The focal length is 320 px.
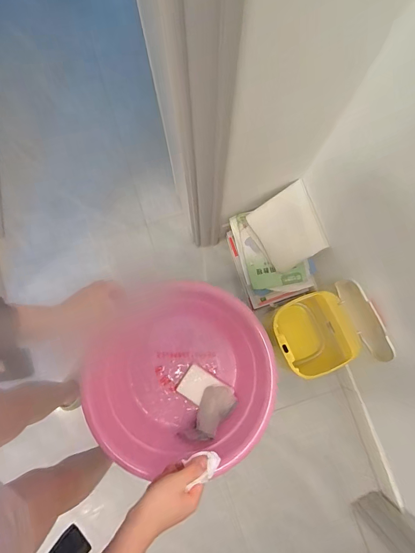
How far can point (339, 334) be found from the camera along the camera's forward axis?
91.6 centimetres

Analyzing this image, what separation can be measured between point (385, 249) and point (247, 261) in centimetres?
42.7

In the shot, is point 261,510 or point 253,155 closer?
point 253,155

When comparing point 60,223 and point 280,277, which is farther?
point 60,223

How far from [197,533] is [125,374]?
0.786m

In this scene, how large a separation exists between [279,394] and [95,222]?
965 mm

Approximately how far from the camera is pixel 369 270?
1.042 metres

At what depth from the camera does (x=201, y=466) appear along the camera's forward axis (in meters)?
0.433

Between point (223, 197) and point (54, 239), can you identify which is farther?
point (54, 239)

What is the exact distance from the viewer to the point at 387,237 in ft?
3.208

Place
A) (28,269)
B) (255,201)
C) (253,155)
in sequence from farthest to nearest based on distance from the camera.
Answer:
(28,269) > (255,201) > (253,155)

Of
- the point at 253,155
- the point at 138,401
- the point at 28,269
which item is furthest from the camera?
the point at 28,269

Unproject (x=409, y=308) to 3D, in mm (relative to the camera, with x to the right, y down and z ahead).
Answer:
(680, 109, 1083)

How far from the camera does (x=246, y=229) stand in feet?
3.493

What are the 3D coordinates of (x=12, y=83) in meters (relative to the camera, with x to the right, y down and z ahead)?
(-0.816, -0.807, 1.341)

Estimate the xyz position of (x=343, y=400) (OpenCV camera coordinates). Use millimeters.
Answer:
(488, 442, 1149)

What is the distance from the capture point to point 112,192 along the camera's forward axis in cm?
127.9

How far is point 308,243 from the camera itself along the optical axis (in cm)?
94.4

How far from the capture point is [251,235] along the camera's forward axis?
1062 millimetres

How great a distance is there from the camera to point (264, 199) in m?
1.026

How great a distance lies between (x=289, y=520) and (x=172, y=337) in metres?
0.920

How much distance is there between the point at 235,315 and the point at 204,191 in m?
0.622

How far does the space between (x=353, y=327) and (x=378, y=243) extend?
0.956 ft
